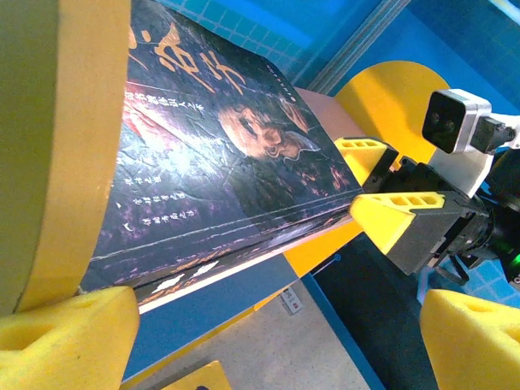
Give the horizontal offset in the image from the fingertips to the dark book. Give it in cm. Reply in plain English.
The lateral offset of the dark book from the gripper fingertips is 2 centimetres left.
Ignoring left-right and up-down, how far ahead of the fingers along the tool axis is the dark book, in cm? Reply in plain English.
Along the gripper's pointing direction, the dark book lies ahead of the fingertips by 7 centimetres.
